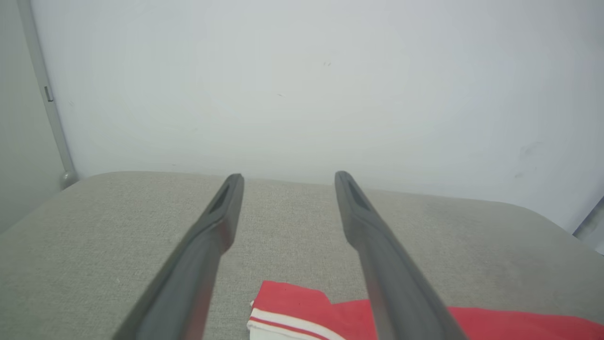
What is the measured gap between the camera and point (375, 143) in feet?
2.18

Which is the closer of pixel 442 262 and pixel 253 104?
pixel 442 262

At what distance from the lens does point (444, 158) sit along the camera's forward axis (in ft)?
2.33

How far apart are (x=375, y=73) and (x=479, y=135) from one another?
390 mm

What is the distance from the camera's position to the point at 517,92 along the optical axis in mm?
637

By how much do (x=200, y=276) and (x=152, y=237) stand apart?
1.030 ft

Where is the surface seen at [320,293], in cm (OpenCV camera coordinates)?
(2.3, 15.4, 26.8)

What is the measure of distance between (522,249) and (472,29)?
51.4 centimetres

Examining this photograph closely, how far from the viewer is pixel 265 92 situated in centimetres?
58.7

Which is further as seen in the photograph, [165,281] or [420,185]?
[420,185]

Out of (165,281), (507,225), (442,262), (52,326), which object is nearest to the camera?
(165,281)

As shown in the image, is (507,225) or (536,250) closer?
(536,250)

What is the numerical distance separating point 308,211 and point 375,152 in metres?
0.35

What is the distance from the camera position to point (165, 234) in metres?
0.32

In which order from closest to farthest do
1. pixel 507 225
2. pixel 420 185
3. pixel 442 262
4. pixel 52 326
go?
pixel 52 326 → pixel 442 262 → pixel 507 225 → pixel 420 185

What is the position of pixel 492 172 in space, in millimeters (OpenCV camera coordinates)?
(634, 34, 748)

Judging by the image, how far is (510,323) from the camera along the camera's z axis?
0.26 m

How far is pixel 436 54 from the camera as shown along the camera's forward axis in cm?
57.7

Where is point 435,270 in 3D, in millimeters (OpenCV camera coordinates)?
(195, 158, 328)

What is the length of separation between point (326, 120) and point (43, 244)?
57.4 centimetres

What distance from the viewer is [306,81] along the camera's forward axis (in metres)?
0.58

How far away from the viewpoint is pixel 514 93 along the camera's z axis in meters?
0.64

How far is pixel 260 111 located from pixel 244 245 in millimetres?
379
